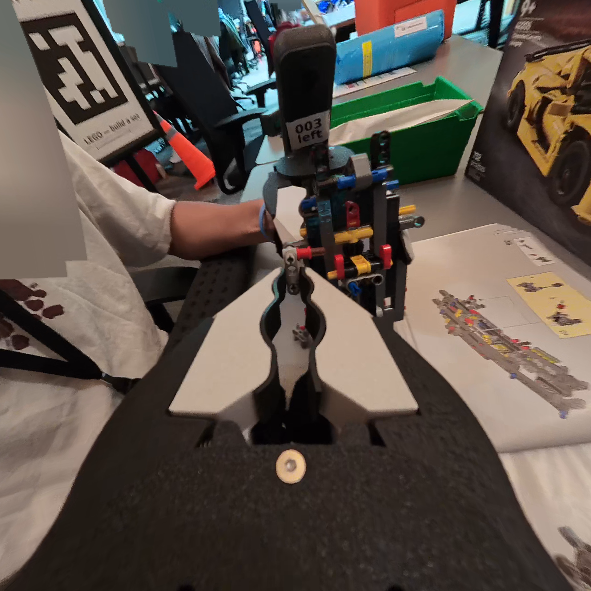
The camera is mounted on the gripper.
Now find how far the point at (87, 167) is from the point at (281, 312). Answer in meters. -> Just about 0.320 meters.
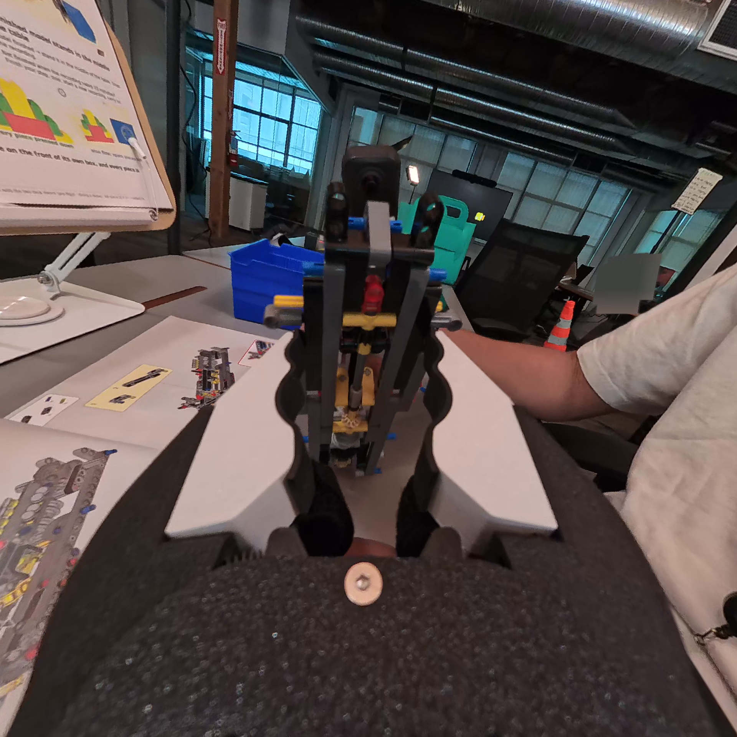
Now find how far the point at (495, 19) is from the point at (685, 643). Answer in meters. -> Just about 4.170 meters.
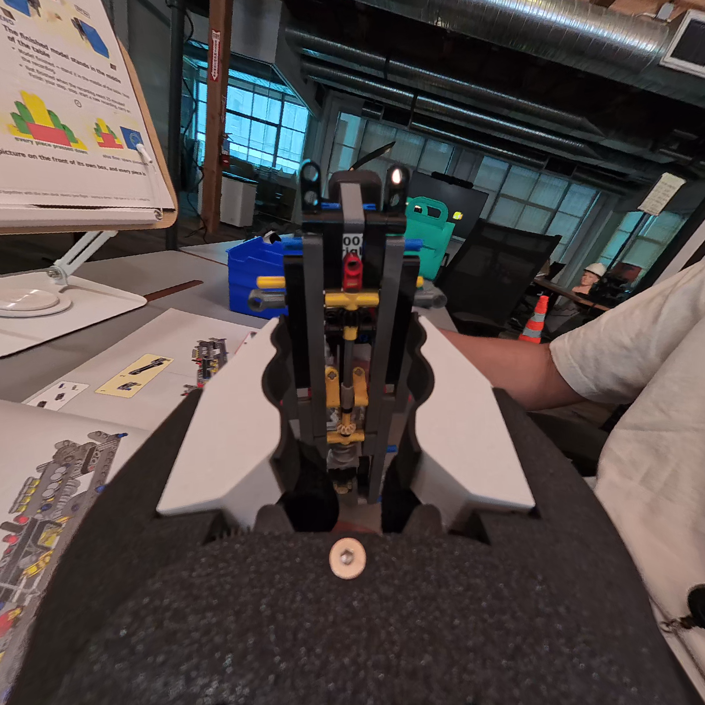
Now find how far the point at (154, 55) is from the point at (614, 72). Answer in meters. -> Just about 5.457 meters.
